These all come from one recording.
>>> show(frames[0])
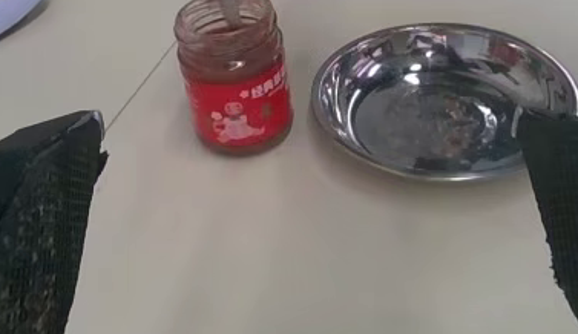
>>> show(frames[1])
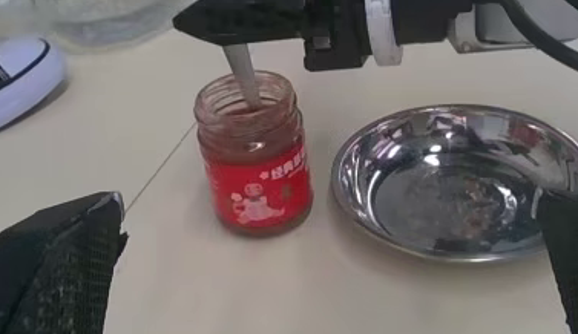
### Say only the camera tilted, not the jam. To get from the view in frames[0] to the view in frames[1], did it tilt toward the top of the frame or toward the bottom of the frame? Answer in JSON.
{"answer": "toward the top of the frame"}

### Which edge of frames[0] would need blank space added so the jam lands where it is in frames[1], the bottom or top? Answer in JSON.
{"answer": "top"}

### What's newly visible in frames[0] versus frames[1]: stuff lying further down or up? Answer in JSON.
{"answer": "down"}

